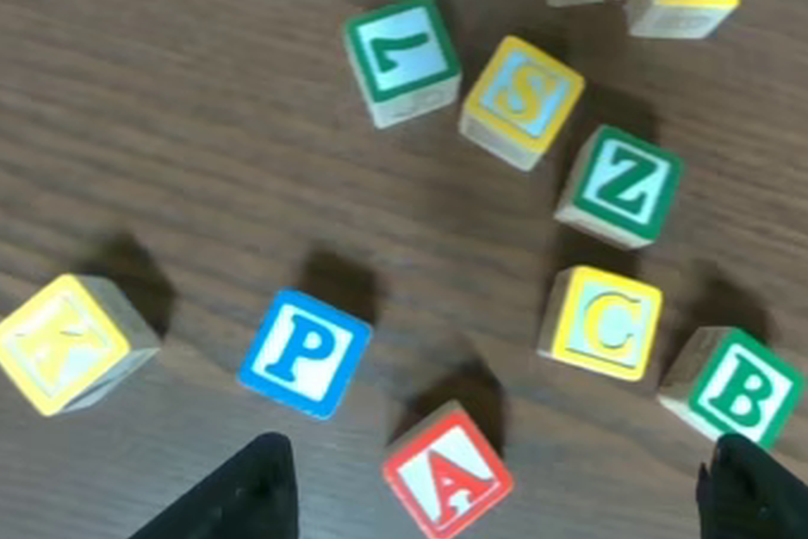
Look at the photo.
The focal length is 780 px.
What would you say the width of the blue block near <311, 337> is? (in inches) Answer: 1.2
